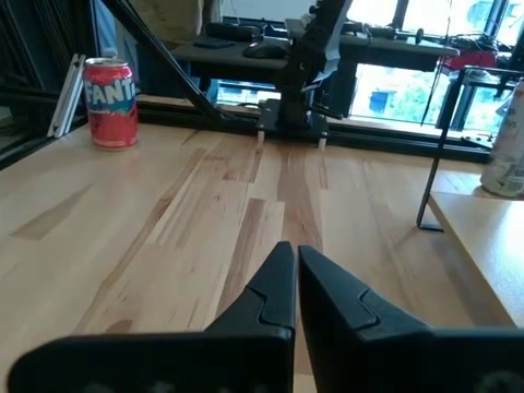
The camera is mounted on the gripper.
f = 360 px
the red Fanta can - width: 6.4 cm.
the red Fanta can distance from lens: 48.2 cm.
the red Fanta can len: 12.3 cm.
